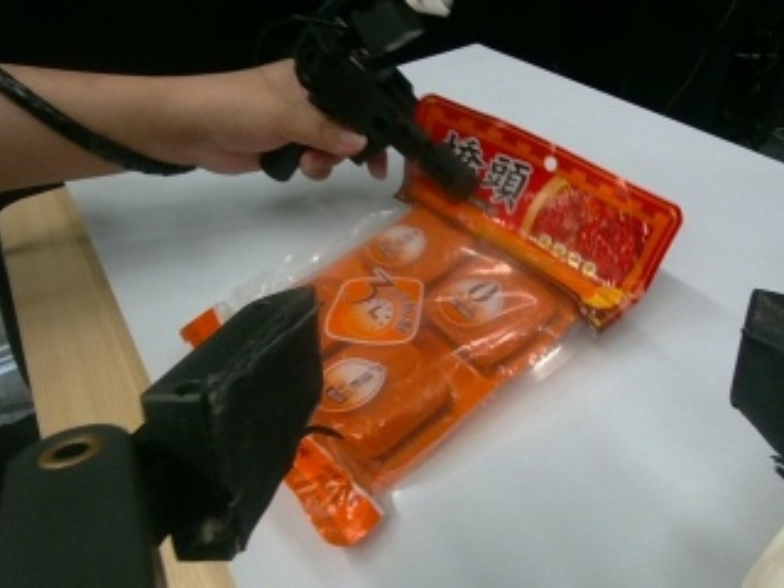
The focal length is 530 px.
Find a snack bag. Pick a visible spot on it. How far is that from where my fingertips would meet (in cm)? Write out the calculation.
Where the fingertips would meet: at (516, 324), depth: about 11.2 cm
Snack bag: at (459, 295), depth: about 30.8 cm
Ahead = object depth - fingertip depth = 30.8 - 11.2 = 19.6 cm
Right of the fingertips: about -1.7 cm
Down from the fingertips: about -0.5 cm
Straight-line distance = sqrt(ahead^2 + right^2 + down^2) = sqrt(19.6^2 + (-1.7)^2 + (-0.5)^2) = 19.7 cm
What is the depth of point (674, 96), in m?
1.527
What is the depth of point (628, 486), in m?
0.244
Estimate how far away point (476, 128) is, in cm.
33.9
